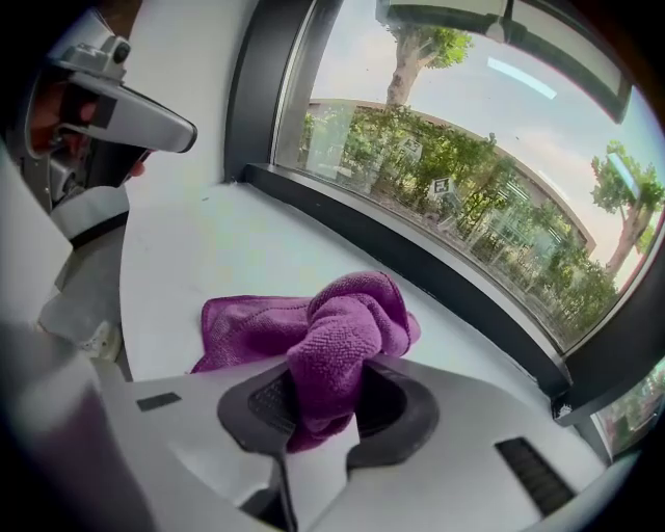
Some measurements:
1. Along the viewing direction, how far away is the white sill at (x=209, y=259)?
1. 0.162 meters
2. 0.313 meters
1. 0.162 meters
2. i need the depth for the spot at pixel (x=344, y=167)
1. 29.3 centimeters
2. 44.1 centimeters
1. 29.3 centimeters
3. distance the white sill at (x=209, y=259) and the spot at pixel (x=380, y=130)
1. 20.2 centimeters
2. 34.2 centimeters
2. 34.2 centimeters
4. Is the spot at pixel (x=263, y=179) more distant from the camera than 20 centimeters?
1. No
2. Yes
2. Yes
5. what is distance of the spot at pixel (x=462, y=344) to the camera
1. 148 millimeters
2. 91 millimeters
1. 148 millimeters
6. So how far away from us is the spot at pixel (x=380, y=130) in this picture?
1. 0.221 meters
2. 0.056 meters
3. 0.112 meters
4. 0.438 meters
1. 0.221 meters
